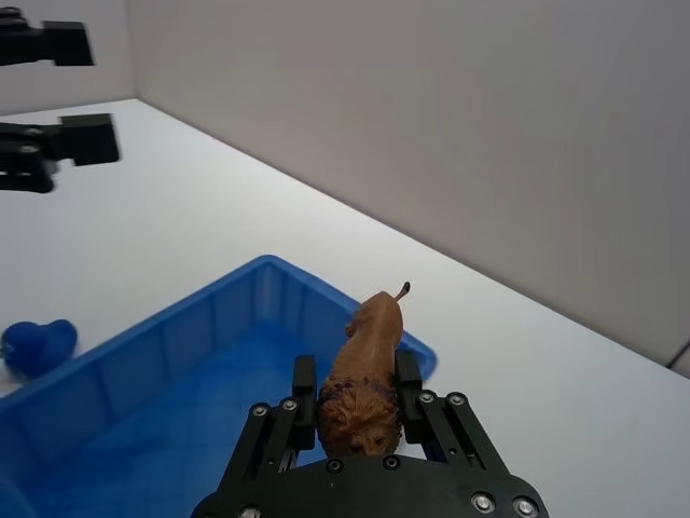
Between pixel (38, 44) and pixel (544, 407), the greater distance from the camera belongs to pixel (544, 407).
Measured point to point, pixel (664, 331) and pixel (125, 315) are 54.3 centimetres apart.
Pixel (125, 315) and pixel (248, 430) differ in depth, and the closer of them is pixel (248, 430).
